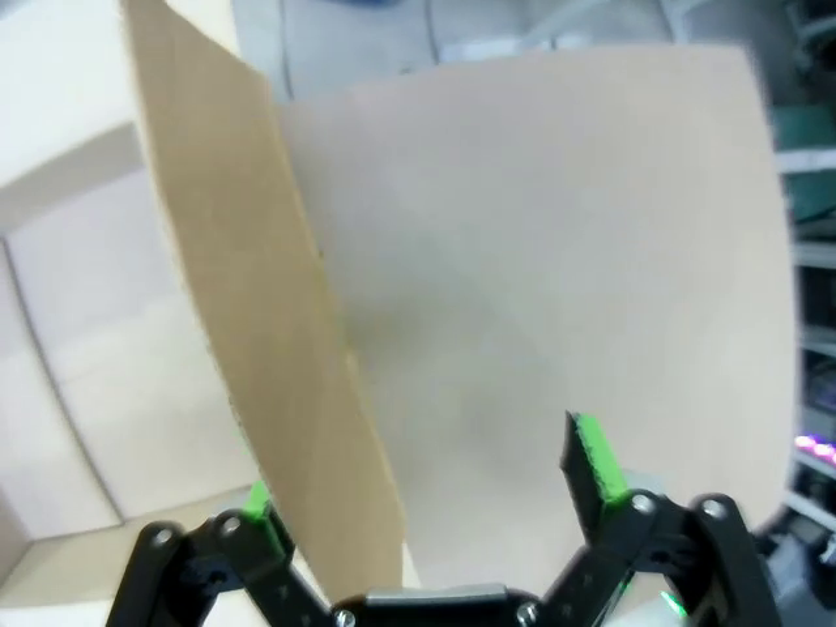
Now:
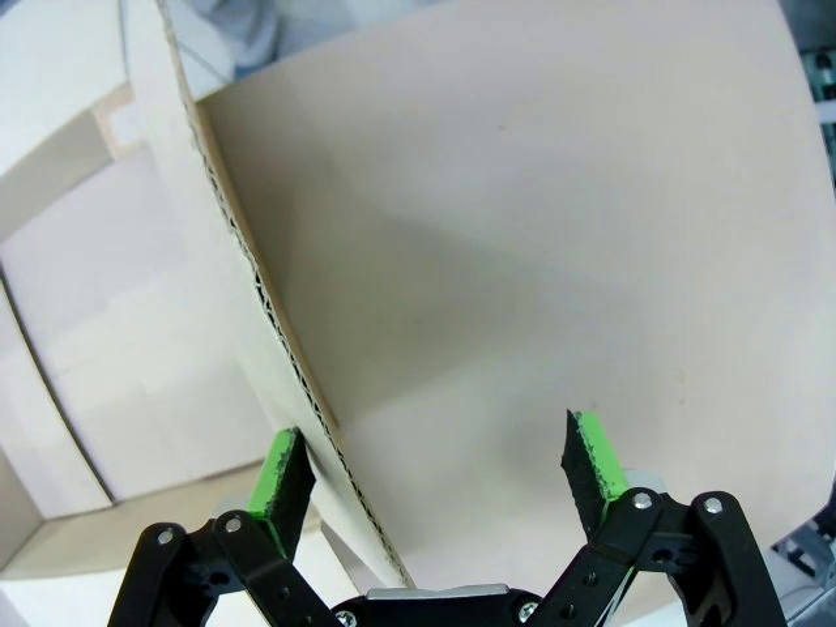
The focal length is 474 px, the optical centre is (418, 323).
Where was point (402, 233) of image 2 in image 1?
[444, 254]
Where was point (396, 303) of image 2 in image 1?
[434, 318]
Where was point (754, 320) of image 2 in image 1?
[722, 339]
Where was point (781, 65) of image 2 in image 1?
[753, 123]
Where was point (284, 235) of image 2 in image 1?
[334, 250]
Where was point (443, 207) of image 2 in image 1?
[480, 233]
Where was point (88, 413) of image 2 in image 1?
[100, 424]
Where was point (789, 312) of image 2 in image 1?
[750, 332]
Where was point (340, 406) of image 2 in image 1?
[374, 415]
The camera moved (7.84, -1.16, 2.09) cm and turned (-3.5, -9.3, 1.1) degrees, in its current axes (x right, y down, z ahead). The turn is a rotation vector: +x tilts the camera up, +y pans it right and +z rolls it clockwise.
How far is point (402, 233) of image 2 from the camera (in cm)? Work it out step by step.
In image 1: (444, 254)
Lens distortion: small
Corrected for the turn = (444, 254) rotated by (3.5, 9.3, -1.1) degrees = (522, 221)
Shift in x = 522 - 402 = 120 px
Pixels from centre = 522 - 418 = 104 px
Depth = (focal length · move right - pixels from centre · move ahead) / shift = (474 · 7.84 - 104 · 2.09) / 120 = (3716.16 - 217.36) / 120 = 3498.8 / 120 = 29.2 cm
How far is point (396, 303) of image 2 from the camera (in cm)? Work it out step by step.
In image 1: (434, 318)
Lens distortion: small
Corrected for the turn = (434, 318) rotated by (3.5, 9.3, -1.1) degrees = (512, 287)
Shift in x = 512 - 396 = 116 px
Pixels from centre = 512 - 418 = 94 px
Depth = (focal length · move right - pixels from centre · move ahead) / shift = (474 · 7.84 - 94 · 2.09) / 116 = (3716.16 - 196.46) / 116 = 3519.7 / 116 = 30.3 cm
